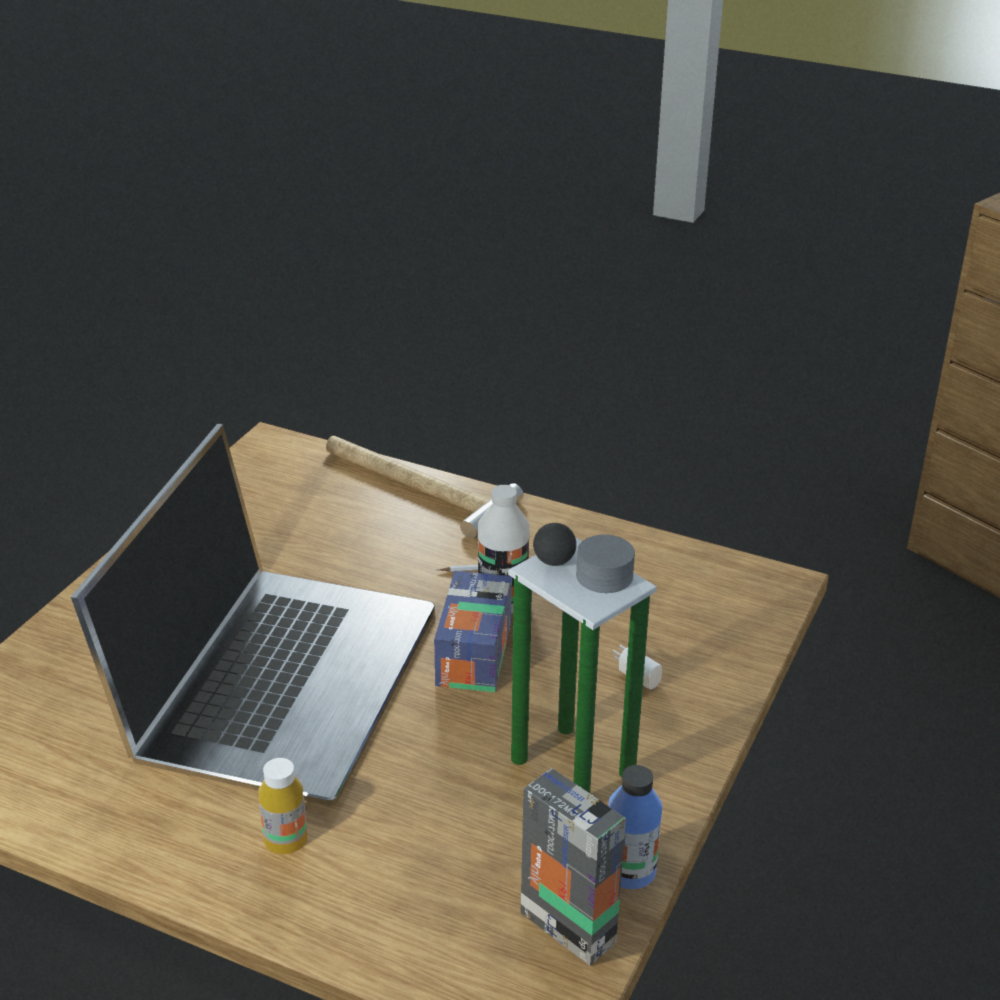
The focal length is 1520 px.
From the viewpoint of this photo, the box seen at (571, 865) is 1.39 m away.
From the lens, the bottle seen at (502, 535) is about 1.82 m away.
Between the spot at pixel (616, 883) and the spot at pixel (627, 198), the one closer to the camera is the spot at pixel (616, 883).
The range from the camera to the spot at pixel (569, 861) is 1.39 m.
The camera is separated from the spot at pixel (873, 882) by 2.46 m.
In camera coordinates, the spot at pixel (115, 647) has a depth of 1.61 m.
